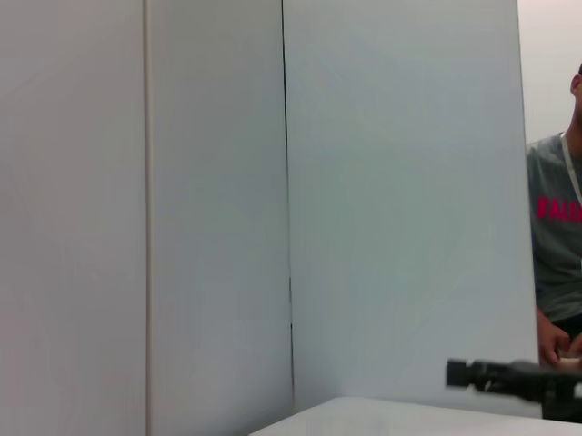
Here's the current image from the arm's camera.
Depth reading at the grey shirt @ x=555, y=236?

Around 1153 millimeters.

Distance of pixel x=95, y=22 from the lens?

The depth is 570 millimeters.

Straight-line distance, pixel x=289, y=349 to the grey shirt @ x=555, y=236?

Estimated: 616 millimeters.

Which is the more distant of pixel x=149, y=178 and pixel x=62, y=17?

Pixel x=149, y=178 is the farther one.

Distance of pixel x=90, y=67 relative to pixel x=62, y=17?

Roughly 52 millimeters in a straight line.

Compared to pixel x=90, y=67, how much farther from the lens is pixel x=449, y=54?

323 millimeters, approximately.

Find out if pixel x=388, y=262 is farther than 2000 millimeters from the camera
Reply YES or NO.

NO

